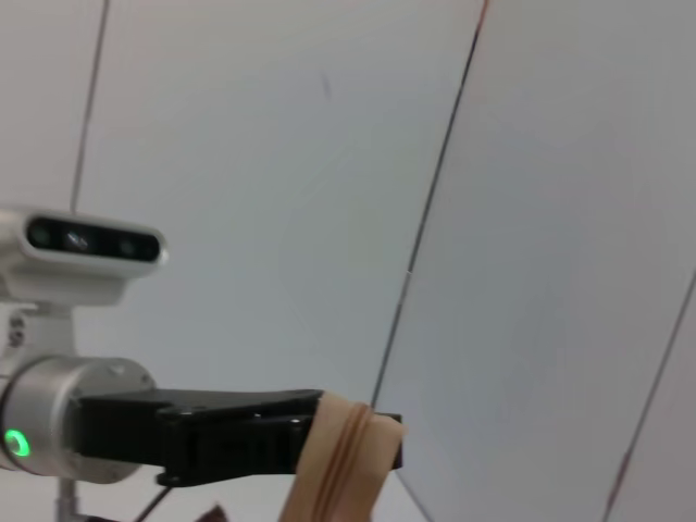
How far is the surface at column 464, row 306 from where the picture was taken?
Approximately 753 mm.
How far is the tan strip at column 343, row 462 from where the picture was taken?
Approximately 228 mm.
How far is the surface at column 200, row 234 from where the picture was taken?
Approximately 754 mm.
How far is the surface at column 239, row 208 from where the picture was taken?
Approximately 759 mm.
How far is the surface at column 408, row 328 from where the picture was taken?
Approximately 855 mm.
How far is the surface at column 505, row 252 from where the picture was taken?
Approximately 702 mm.
